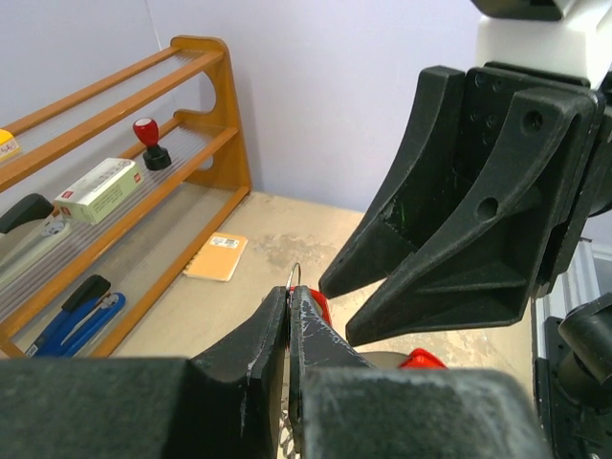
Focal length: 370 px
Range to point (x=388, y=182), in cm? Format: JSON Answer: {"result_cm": 18.4}
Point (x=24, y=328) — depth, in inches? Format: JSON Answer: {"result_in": 21.9}
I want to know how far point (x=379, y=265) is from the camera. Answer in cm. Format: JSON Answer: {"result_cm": 19.3}
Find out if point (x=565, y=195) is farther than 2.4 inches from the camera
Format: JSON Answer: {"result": true}
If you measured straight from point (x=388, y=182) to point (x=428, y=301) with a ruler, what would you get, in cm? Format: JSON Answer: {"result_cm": 6.0}
